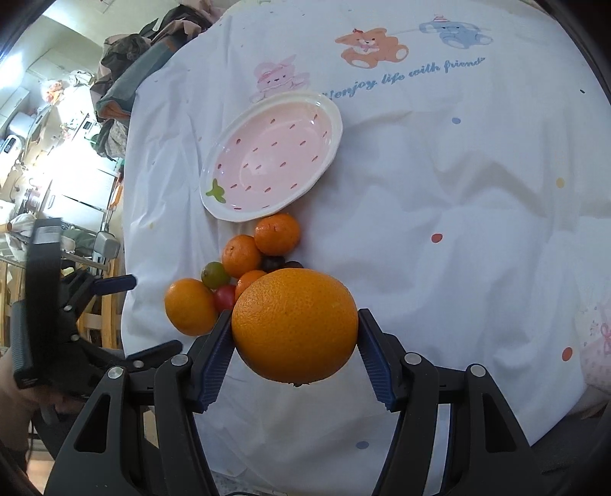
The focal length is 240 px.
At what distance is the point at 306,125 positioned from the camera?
0.267 meters

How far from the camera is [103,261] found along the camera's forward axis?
4.813 ft

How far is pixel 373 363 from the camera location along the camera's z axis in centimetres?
8.0

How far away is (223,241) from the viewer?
0.881 feet

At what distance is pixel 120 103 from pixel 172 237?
1.382 ft

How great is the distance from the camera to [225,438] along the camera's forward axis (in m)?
0.175

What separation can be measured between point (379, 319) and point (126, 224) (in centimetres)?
48.4

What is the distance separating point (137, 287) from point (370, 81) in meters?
0.441

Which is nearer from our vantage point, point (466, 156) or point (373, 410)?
point (373, 410)

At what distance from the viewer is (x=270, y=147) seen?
0.937 ft

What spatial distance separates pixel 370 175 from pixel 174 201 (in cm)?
27.8

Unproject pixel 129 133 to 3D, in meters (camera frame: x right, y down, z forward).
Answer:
(-0.390, -0.282, 0.394)

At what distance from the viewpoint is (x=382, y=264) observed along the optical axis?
0.180m

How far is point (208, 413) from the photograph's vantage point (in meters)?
0.192

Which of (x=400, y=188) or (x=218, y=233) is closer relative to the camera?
(x=400, y=188)

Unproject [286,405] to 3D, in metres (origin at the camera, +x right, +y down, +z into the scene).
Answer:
(-0.008, 0.126, 0.168)

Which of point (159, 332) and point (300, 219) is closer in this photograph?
point (300, 219)

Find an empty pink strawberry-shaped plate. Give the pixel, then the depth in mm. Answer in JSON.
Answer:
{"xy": [332, 113], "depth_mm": 229}
